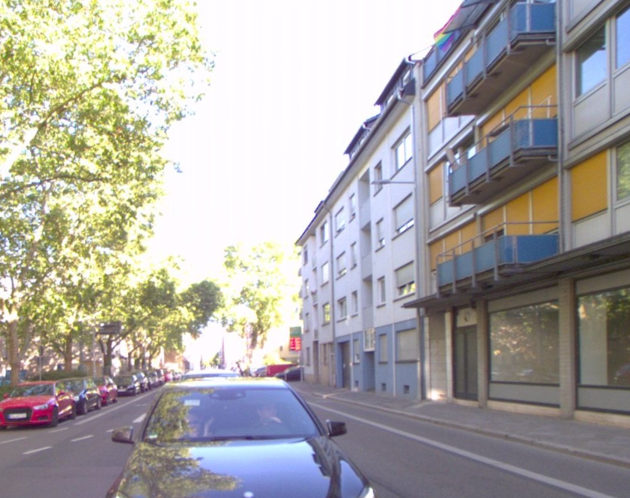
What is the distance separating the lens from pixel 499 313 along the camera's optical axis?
1765 cm

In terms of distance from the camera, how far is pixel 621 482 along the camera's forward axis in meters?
8.28

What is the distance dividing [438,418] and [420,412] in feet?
5.24

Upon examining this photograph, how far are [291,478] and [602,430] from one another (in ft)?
37.9

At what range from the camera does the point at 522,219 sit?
16.9 m

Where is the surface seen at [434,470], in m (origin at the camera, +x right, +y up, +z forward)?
(1.88, -3.54, 8.79)

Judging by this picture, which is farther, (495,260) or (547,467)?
(495,260)

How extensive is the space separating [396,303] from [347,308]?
860 centimetres

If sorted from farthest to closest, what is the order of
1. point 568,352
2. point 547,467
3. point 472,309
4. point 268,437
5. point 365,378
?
1. point 365,378
2. point 472,309
3. point 568,352
4. point 547,467
5. point 268,437

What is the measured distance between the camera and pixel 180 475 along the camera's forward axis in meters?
3.52

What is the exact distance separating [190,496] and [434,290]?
19912 millimetres

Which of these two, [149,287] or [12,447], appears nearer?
[12,447]

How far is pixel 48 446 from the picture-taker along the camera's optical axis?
35.9 ft

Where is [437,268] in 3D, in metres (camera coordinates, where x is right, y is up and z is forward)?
(4.27, -0.90, 22.12)

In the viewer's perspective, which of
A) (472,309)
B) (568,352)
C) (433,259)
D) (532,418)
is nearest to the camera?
(568,352)

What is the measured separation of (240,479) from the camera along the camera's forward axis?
11.4 feet

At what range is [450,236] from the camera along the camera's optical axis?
21.1m

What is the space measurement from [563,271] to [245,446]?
1094cm

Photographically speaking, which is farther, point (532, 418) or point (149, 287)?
point (149, 287)

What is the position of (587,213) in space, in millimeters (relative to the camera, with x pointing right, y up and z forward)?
(5885, 574, 14385)

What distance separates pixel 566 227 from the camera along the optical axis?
48.8ft

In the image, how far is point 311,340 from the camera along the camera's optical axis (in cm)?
4552

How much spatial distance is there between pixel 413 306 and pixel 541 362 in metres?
4.65
